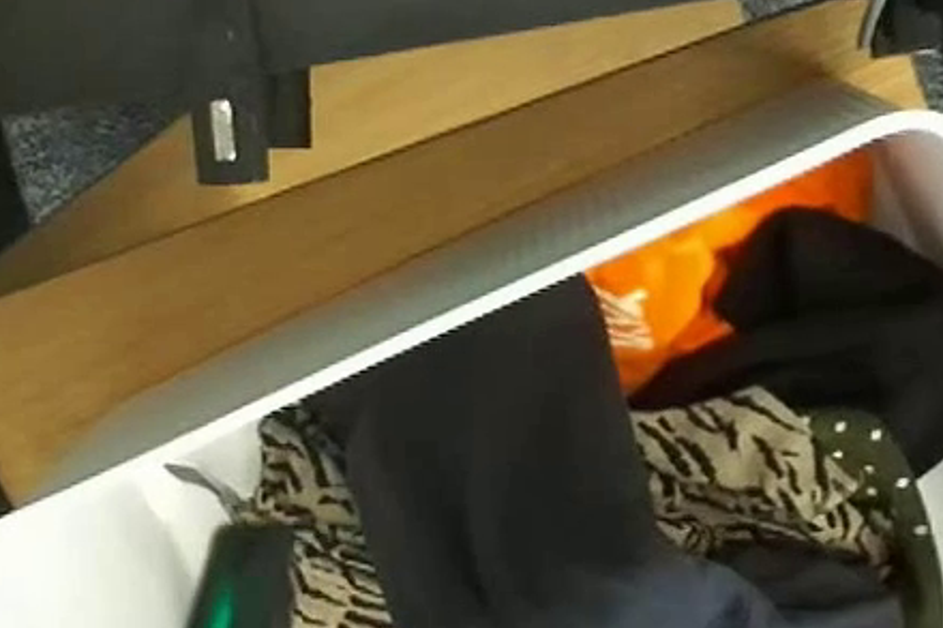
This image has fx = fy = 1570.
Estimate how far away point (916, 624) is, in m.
0.618
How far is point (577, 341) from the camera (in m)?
0.585
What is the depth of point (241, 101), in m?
0.489
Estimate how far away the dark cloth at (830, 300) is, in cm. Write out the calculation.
Physical size ≈ 7.4 cm
Edge pixels: (805, 410), (848, 222)
Size in pixels = √((848 − 805)² + (410 − 222)²) = 193 px
Depth = focal length × physical size / size in pixels = 1570 × 7.4 / 193 = 60.2 cm
